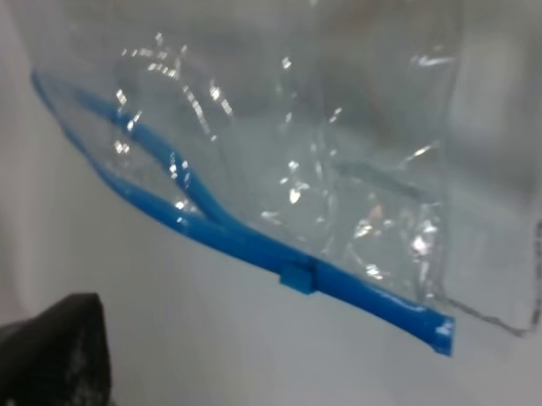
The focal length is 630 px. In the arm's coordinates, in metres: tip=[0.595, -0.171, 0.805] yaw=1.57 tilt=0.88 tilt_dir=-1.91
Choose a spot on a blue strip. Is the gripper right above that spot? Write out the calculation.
Blue strip: pixel (403, 314)
Going straight down, the gripper lands at: (524, 264)
Gap right in the picture ≈ -0.038 m
Gap up in the picture ≈ -0.023 m
Picture right, in the arm's axes = (cos(yaw), sin(yaw)) = (cos(1.57), sin(1.57)) = (0.001, 1.000)
Picture up, in the arm's axes = (-sin(yaw), cos(yaw)) = (-1.000, 0.001)
Move = gap right · picture right + gap up · picture up = -0.038 · (0.001, 1.000) + (-0.023) · (-1.000, 0.001) = (0.023, -0.038) m
Goal = tip + move = (0.595, -0.171) + (0.023, -0.038) = (0.618, -0.209) m
Length of the move = √(0.023² + (-0.038)²) = 0.044 m
Lined up (within 0.02 m)? 0.044 ≥ 0.02, so no
